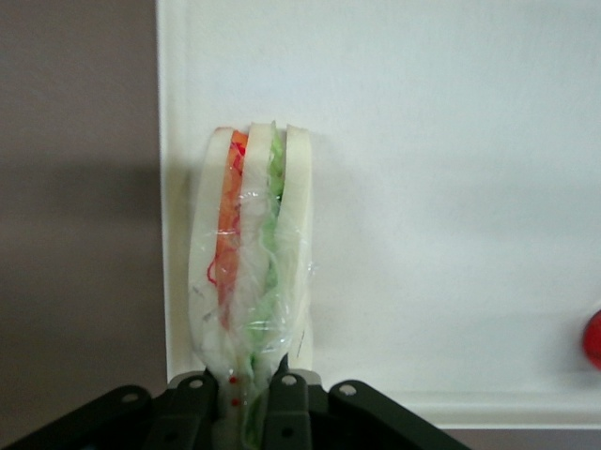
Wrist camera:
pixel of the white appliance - no white appliance in this image
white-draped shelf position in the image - not in the image
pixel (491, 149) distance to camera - 20 cm
